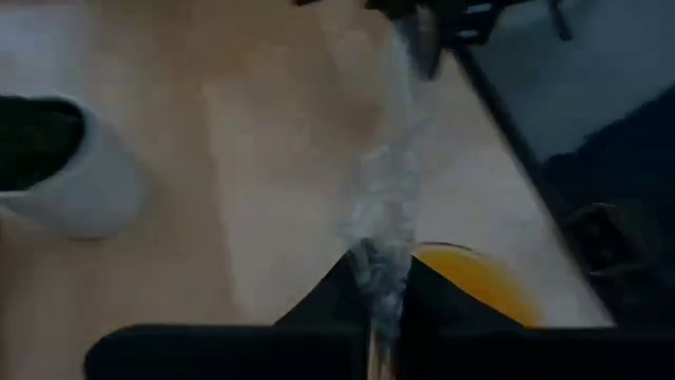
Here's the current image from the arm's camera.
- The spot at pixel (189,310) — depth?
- 0.230 meters
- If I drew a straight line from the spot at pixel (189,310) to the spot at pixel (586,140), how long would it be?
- 0.361 meters
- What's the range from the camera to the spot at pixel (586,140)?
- 0.309 meters
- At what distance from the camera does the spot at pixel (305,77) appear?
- 0.328 meters
